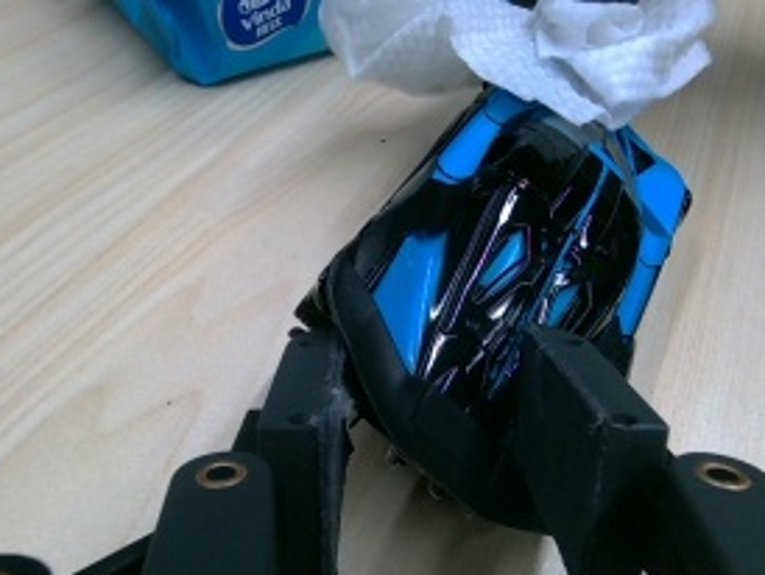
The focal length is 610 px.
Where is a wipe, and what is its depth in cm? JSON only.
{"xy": [587, 57], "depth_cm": 14.0}
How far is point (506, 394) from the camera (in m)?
0.096
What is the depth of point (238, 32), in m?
0.219
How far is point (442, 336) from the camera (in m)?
0.095
